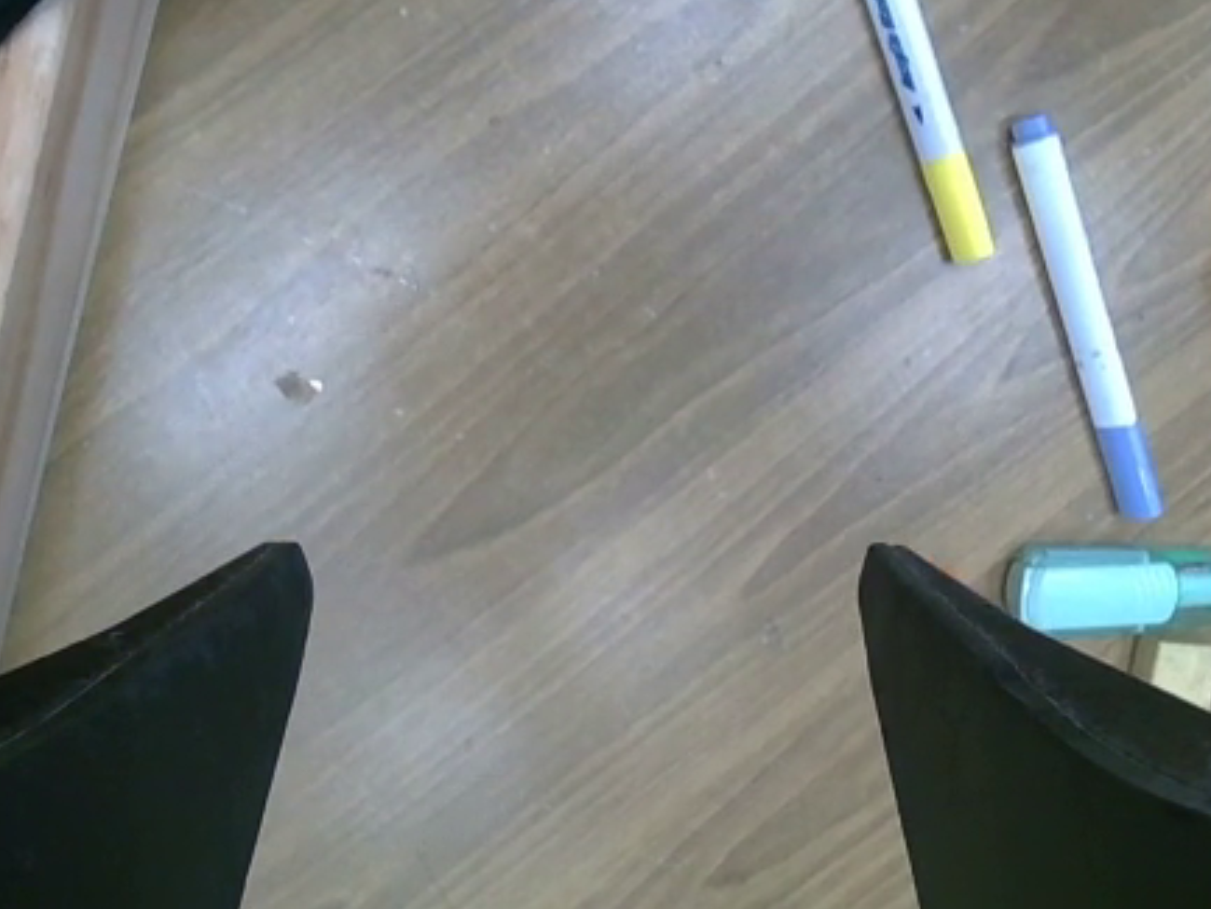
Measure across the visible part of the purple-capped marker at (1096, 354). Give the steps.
True size ≈ 12.2 cm
Edges: (1029, 119), (1144, 520)
Size in pixels = √((1144 - 1029)² + (520 - 119)²) = 417 px
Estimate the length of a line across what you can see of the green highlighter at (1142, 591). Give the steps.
True size ≈ 2.5 cm
Edges: (1142, 549), (1142, 633)
Size in pixels = 633 - 549 = 84 px
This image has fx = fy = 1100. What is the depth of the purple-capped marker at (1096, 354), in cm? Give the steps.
Distance = focal length · true size / size in pixels = 1100 · 12.2 / 417 = 32.2 cm
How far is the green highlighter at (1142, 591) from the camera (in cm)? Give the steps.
Distance = focal length · true size / size in pixels = 1100 · 2.5 / 84 = 32.7 cm
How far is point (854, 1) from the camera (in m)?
0.298
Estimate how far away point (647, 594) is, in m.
0.316
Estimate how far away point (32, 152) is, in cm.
22.9
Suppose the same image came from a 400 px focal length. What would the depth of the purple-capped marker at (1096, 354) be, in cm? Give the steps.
Distance = focal length · true size / size in pixels = 400 · 12.2 / 417 = 11.7 cm
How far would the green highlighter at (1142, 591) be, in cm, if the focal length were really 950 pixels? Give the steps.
Distance = focal length · true size / size in pixels = 950 · 2.5 / 84 = 28.3 cm
